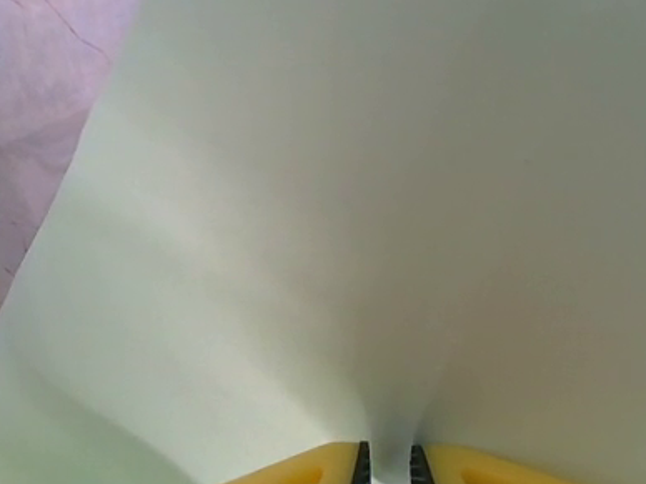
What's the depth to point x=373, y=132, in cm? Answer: 7.0 cm
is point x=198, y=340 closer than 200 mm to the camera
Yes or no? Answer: yes
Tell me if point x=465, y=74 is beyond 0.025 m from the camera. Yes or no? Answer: yes
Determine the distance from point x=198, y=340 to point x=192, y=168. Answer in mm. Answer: 30 mm
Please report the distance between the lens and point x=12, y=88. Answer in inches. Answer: 3.9 in
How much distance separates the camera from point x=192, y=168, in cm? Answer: 8.7 cm
